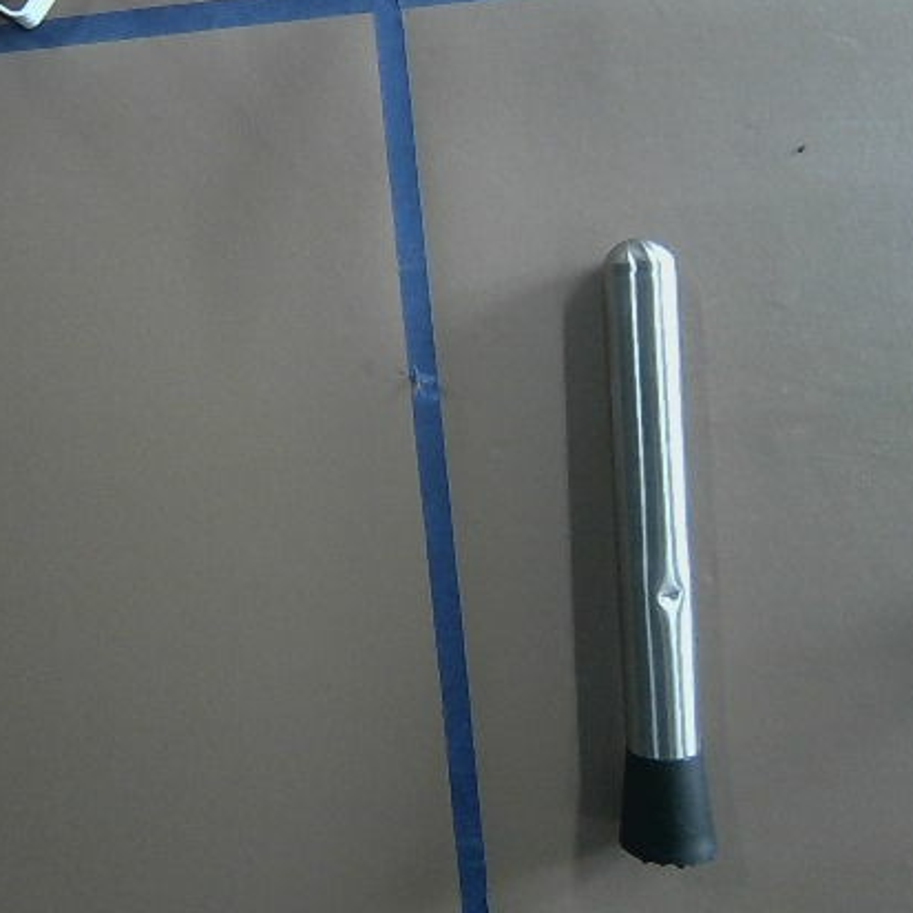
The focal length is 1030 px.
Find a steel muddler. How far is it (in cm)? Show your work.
Location: (659, 584)
Edge pixels: (650, 241), (668, 864)
Apparent size = sqrt((668 - 650)^2 + (864 - 241)^2) = 623 px
True size: about 20.7 cm
Depth = focal length * true size / apparent size = 1030 * 20.7 / 623 = 34.2 cm
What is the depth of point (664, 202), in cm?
35.5
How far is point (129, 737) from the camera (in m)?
0.368
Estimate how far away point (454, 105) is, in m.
0.355
